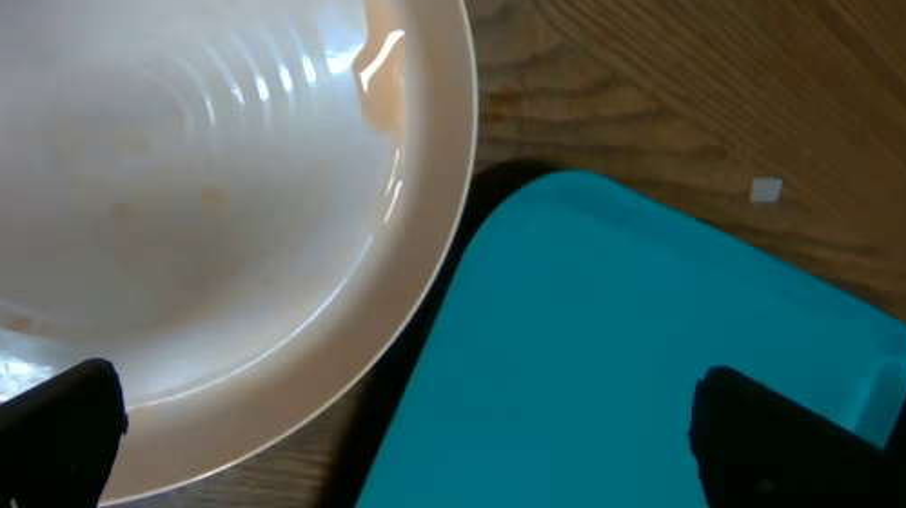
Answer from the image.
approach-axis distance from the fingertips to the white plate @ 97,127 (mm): 76
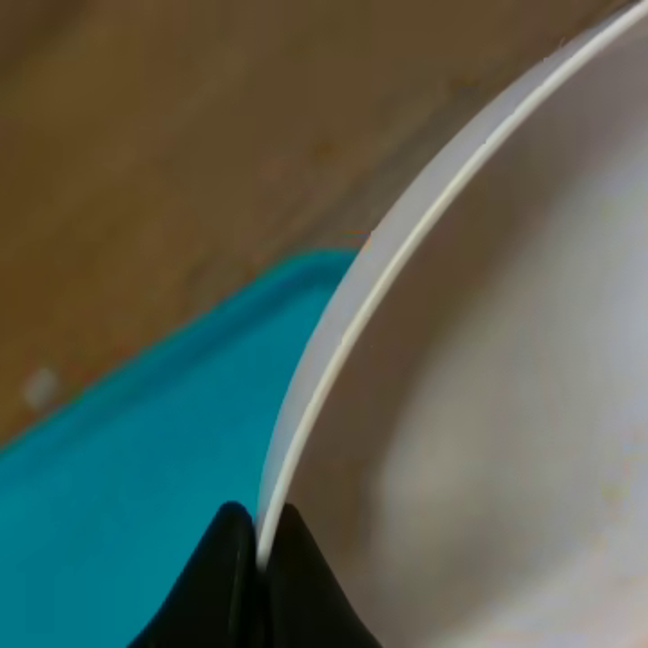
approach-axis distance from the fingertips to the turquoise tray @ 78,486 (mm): 197
